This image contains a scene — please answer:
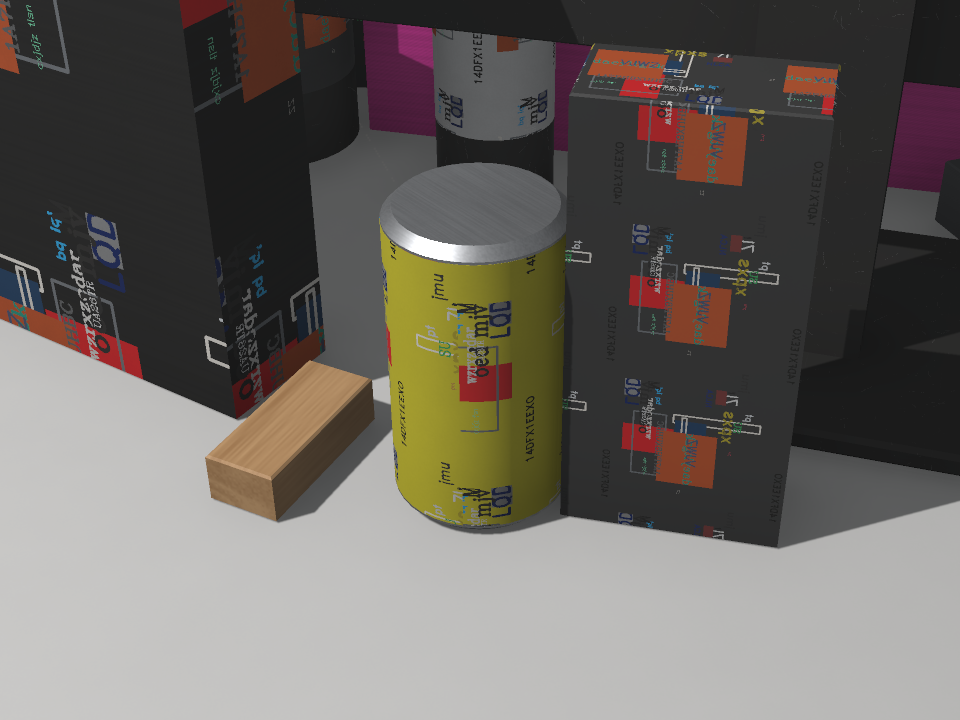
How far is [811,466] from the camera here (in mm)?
580

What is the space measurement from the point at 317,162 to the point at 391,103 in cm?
5.5

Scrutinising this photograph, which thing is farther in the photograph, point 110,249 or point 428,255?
point 110,249

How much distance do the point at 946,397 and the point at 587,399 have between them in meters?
0.167

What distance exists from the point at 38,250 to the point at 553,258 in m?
0.250

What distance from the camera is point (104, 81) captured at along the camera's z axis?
0.550 m

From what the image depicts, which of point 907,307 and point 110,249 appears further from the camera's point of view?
point 907,307

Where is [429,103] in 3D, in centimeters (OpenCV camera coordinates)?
(-2.7, -13.9, 80.8)

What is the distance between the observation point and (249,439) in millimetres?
564

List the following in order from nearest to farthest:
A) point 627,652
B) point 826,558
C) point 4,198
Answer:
point 627,652 < point 826,558 < point 4,198

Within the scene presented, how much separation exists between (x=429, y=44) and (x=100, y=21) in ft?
0.918

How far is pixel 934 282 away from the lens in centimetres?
67.0

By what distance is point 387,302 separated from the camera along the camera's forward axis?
51.7 cm

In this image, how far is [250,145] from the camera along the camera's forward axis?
56.2 centimetres

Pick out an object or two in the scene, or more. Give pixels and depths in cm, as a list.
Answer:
- block (290, 440): 56.3 cm
- box (689, 284): 48.7 cm

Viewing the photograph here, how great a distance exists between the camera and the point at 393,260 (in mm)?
499

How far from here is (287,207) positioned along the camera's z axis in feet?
1.948

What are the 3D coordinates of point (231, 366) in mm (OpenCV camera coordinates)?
(-99, 3, 595)
